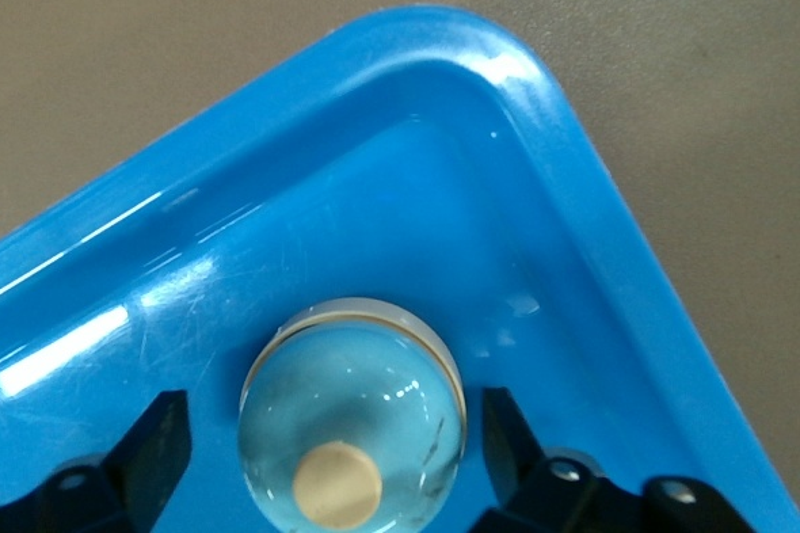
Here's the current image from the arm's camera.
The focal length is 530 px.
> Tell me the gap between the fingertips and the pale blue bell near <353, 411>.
4.5 centimeters
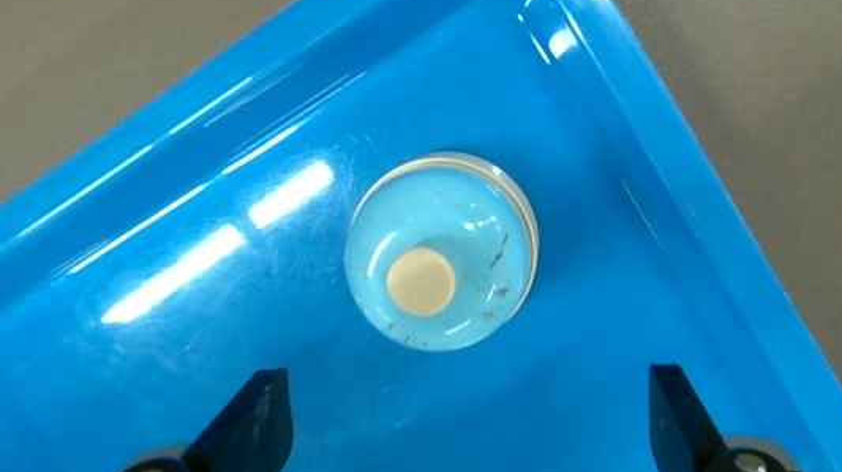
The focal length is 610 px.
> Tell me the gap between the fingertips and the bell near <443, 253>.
3.5 centimeters
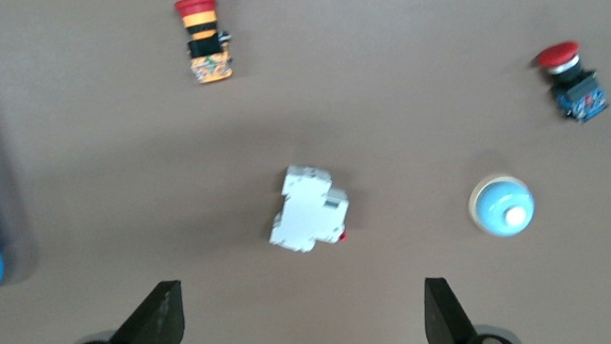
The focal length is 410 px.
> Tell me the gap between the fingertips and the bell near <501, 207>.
31.8 centimeters
